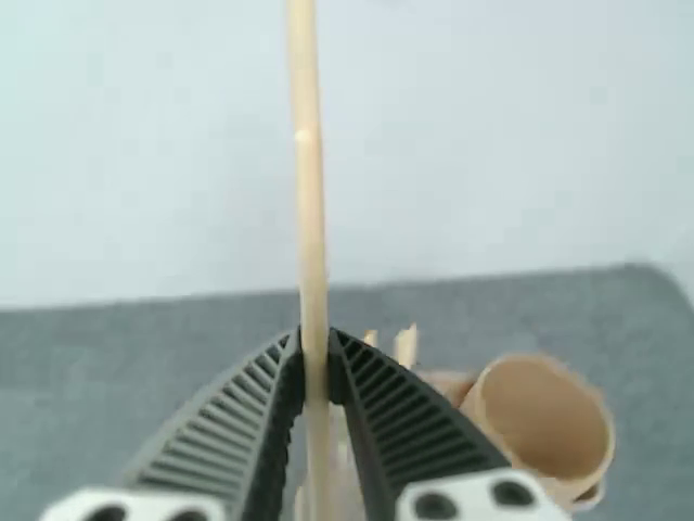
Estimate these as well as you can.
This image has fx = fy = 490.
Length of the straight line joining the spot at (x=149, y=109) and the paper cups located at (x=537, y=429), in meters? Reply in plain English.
Between the spot at (x=149, y=109) and the paper cups located at (x=537, y=429), the distance is 0.334 meters.

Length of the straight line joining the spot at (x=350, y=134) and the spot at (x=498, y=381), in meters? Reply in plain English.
Between the spot at (x=350, y=134) and the spot at (x=498, y=381), the distance is 0.227 meters.

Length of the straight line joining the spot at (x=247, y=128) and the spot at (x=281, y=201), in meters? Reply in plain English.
Between the spot at (x=247, y=128) and the spot at (x=281, y=201), the distance is 0.077 meters.

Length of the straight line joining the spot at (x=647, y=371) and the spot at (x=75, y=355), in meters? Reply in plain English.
Between the spot at (x=647, y=371) and the spot at (x=75, y=355), the distance is 0.598 meters.

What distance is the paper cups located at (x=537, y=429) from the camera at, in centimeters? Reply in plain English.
From where the picture was taken, the paper cups located at (x=537, y=429) is about 30.7 centimeters away.

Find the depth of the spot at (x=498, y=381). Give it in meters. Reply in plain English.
The spot at (x=498, y=381) lies at roughly 0.292 meters from the camera.

